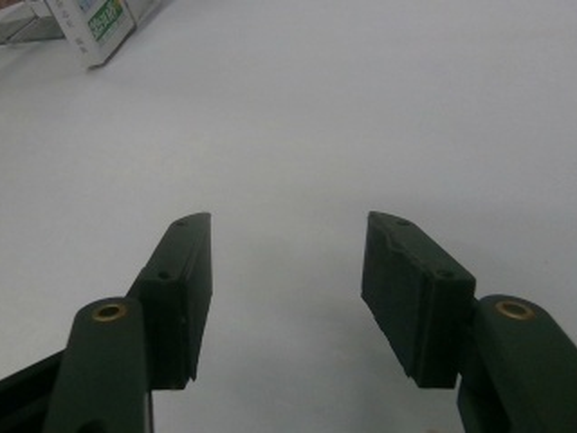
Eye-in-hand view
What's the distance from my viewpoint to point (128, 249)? Roughly 15.9 cm.
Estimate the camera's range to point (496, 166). Roughly 15.2 cm.
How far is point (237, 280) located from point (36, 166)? Roughly 15.1 cm.
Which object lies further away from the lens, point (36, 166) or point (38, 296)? Point (36, 166).
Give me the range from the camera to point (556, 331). Roughly 6.5 cm.
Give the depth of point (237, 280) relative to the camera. Roughly 14.1 cm.
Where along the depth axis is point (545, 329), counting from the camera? Roughly 6.5 cm.
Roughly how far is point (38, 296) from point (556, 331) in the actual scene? Roughly 16.8 cm.
